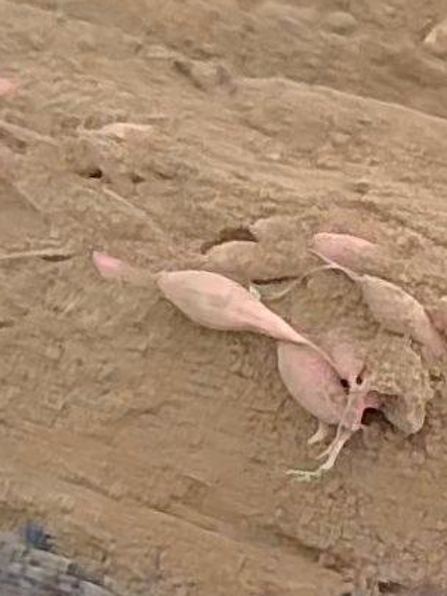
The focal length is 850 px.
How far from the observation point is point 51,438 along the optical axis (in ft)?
4.475

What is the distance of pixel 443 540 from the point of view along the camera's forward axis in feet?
3.793

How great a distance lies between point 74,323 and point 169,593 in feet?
1.442

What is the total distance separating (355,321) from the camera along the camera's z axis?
120.6 centimetres

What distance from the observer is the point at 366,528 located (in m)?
1.190

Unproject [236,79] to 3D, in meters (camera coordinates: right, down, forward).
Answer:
(0.028, -0.390, 1.604)

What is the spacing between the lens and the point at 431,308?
114.5cm

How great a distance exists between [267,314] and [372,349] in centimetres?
17.7

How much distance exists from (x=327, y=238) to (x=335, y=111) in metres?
0.353

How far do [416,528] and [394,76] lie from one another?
837mm

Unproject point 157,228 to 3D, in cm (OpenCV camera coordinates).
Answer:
(-9.8, -10.3, 136.1)

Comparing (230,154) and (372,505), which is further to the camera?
(230,154)

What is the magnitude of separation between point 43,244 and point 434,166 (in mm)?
641

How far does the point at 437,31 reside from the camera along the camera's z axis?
1546 mm

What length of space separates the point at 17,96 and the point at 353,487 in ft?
2.765

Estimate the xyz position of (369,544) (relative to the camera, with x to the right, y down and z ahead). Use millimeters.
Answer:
(211, 358, 1189)

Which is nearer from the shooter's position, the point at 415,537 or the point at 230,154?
the point at 415,537

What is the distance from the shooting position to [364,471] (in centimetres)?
120.1

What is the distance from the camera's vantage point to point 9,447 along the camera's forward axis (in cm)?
136.4

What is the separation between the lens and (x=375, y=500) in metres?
1.190

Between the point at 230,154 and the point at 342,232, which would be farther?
the point at 230,154
